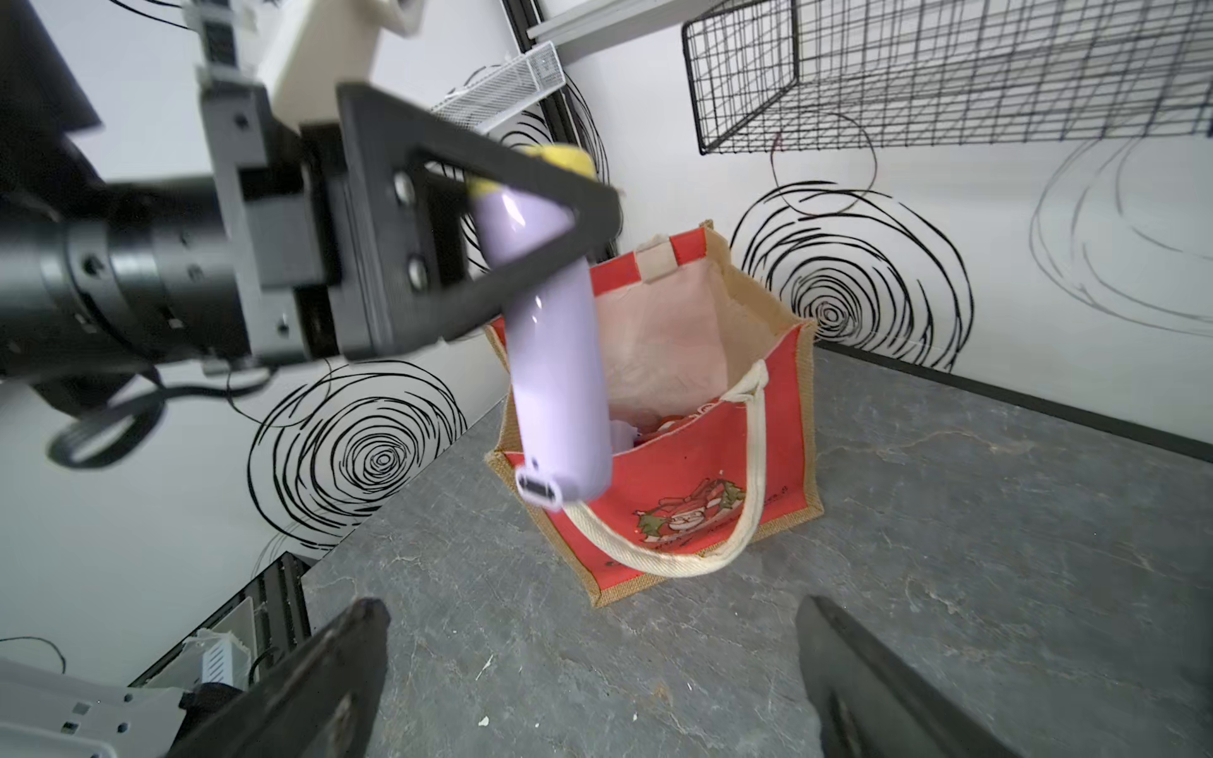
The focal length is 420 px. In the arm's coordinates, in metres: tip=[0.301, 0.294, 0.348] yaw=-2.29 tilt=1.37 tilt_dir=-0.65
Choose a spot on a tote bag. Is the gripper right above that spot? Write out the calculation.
Tote bag: at (695, 472)
Going straight down, the gripper lands: below the image
Gap right in the image ≈ 0.025 m
Gap up in the image ≈ 0.161 m
Image right, in the arm's axes = (cos(yaw), sin(yaw)) = (cos(-2.29), sin(-2.29)) = (-0.659, -0.752)
Image up, in the arm's axes = (-sin(yaw), cos(yaw)) = (0.752, -0.659)
Move = gap right · image right + gap up · image up = 0.025 · (-0.659, -0.752) + 0.161 · (0.752, -0.659) = (0.105, -0.125) m
Target = tip + move = (0.301, 0.294) + (0.105, -0.125) = (0.406, 0.169) m
Length of the move = √(0.105² + (-0.125)²) = 0.163 m
Lined up (within 0.02 m)? 0.163 ≥ 0.02, so no
